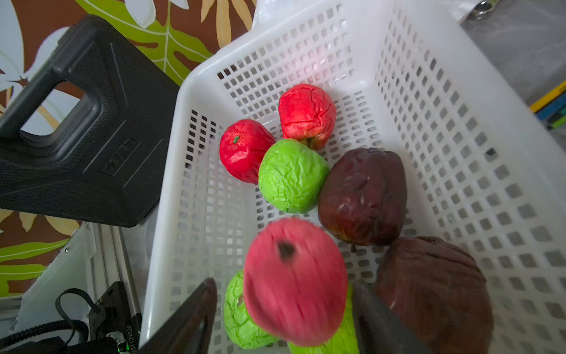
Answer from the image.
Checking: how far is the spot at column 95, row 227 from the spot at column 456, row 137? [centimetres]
59.5 cm
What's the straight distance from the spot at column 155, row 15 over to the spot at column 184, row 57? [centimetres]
7.2 cm
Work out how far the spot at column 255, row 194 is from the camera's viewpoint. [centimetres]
27.2 cm
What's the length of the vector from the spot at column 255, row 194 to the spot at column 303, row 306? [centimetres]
18.7 cm
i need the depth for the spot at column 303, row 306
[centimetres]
9.4 cm
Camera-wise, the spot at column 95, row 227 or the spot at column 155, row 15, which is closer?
the spot at column 155, row 15
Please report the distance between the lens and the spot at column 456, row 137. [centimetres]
13.8 cm
